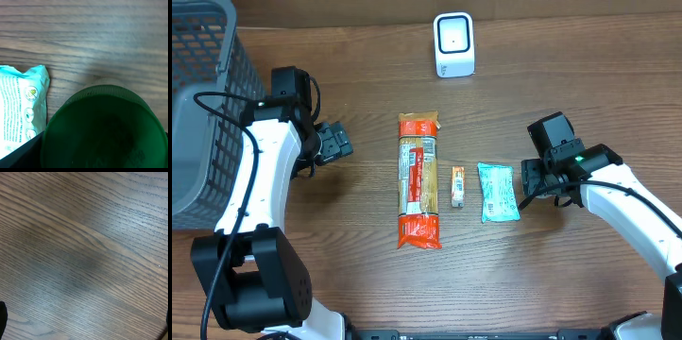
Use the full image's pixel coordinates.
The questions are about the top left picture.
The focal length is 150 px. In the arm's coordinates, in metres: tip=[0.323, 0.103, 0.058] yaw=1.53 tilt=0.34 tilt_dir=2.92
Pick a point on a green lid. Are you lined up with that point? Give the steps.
Green lid: at (104, 126)
Spot straight below the gripper: (106, 138)
Offset right in the picture ~ -0.002 m
Offset up in the picture ~ 0.017 m
Picture right, in the arm's axes = (cos(yaw), sin(yaw)) = (cos(1.53), sin(1.53)) = (0.041, 0.999)
Picture up, in the arm's axes = (-sin(yaw), cos(yaw)) = (-0.999, 0.041)
Move = offset right * picture right + offset up * picture up = -0.002 * (0.041, 0.999) + 0.017 * (-0.999, 0.041) = (-0.017, -0.001) m
Target = tip + move = (0.323, 0.103) + (-0.017, -0.001) = (0.306, 0.102) m
Distance to move = sqrt((-0.017)**2 + (-0.001)**2) = 0.017 m
Lined up (within 0.02 m)? 0.017 < 0.02, so yes
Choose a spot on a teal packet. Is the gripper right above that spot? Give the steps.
Teal packet: at (1, 116)
Spot straight below the gripper: (106, 138)
Offset right in the picture ~ -0.092 m
Offset up in the picture ~ 0.000 m
Picture right, in the arm's axes = (cos(yaw), sin(yaw)) = (cos(1.53), sin(1.53)) = (0.041, 0.999)
Picture up, in the arm's axes = (-sin(yaw), cos(yaw)) = (-0.999, 0.041)
Move = offset right * picture right + offset up * picture up = -0.092 * (0.041, 0.999) + 0.000 * (-0.999, 0.041) = (-0.004, -0.092) m
Target = tip + move = (0.323, 0.103) + (-0.004, -0.092) = (0.319, 0.011) m
Distance to move = sqrt((-0.004)**2 + (-0.092)**2) = 0.092 m
Lined up (within 0.02 m)? 0.092 >= 0.02, so no
